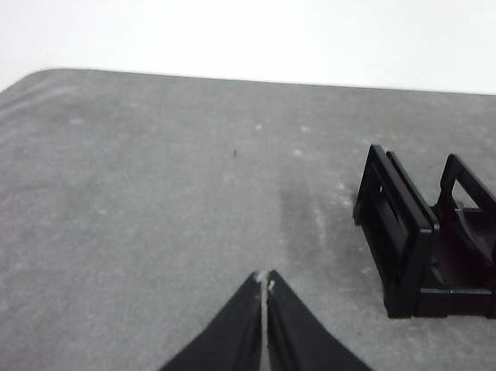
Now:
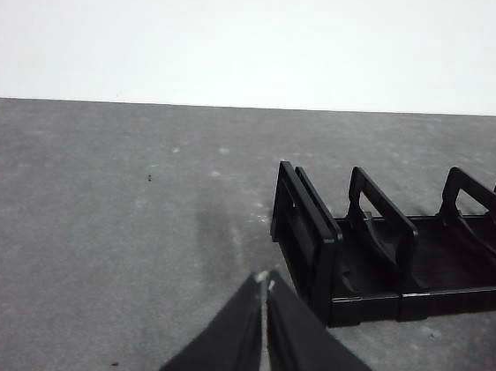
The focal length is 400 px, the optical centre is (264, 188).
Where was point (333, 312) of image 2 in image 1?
[419, 302]
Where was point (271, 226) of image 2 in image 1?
[354, 210]
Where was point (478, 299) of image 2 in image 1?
out of view
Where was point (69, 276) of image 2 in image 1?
[167, 242]
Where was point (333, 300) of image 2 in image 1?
[421, 290]
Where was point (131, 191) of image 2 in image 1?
[219, 166]
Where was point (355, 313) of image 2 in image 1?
[443, 305]
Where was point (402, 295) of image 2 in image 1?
[495, 292]
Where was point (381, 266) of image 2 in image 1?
[472, 260]
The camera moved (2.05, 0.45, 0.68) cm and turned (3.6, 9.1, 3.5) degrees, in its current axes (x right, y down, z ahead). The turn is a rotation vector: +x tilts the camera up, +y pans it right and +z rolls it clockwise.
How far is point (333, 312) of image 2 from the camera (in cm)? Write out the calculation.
Same point in image 1: (419, 302)
Lens distortion: small
Without the rotation = (419, 302) rotated by (-3.6, -9.1, -3.5) degrees = (359, 316)
Disparity in x = 359 - 333 = 26 px
Pixels from centre = 359 - 264 = 95 px
Depth = (focal length * move right - pixels from centre * move ahead) / disparity = (400 * 2.05 - 95 * 0.68) / 26 = (820 - 64.6) / 26 = 755.4 / 26 = 29.1 cm
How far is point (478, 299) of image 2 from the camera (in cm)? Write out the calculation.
Same point in image 1: out of view, so can't triangulate
Depth: about 31.1 cm
